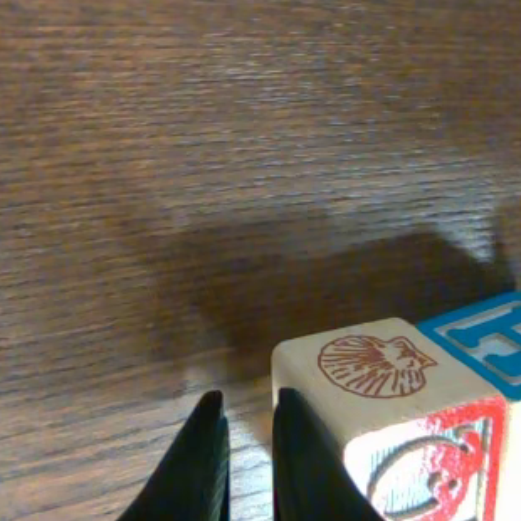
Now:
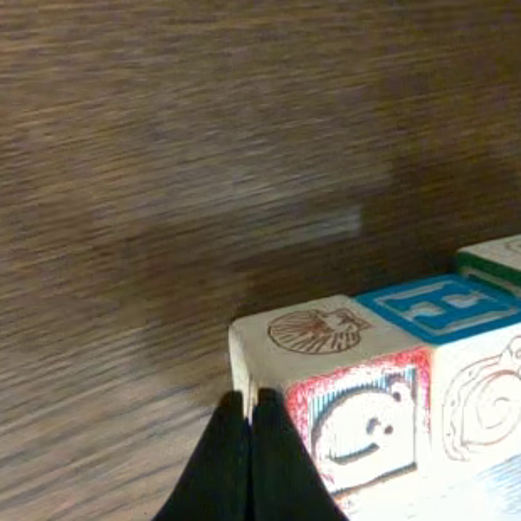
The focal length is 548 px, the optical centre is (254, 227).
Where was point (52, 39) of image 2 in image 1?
out of view
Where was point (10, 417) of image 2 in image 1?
[130, 363]
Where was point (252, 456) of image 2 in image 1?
on the gripper
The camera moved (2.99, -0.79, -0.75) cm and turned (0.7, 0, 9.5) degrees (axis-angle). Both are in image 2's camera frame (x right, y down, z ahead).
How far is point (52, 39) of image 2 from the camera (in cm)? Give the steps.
In image 1: out of view, so can't triangulate
Depth by eye ≈ 9.8 cm
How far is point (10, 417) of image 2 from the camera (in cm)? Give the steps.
In image 1: (130, 363)
Lens distortion: small
Corrected for the turn = (130, 363) rotated by (-0.7, 0, -9.5) degrees = (154, 389)
Disparity in x = 154 − 10 = 144 px
Pixels from centre = 154 − 254 = -100 px
Depth = (focal length × move right − pixels from centre × move ahead) / disparity = (548 × 2.99 − (-100) × (-0.75)) / 144 = (1638.52 − 75) / 144 = 1563.52 / 144 = 10.9 cm
